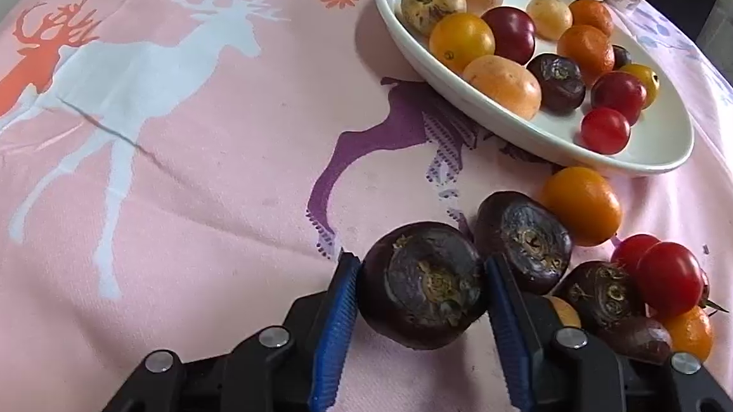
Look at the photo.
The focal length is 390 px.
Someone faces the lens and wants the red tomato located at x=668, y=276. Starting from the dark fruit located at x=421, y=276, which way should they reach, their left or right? Left.
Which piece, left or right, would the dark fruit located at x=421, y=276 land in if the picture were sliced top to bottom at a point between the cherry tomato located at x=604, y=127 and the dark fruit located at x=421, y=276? Left.
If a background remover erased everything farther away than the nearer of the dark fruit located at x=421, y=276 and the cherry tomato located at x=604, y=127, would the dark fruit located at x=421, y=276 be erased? No.
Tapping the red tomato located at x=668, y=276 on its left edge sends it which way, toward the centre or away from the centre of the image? Away from the centre.
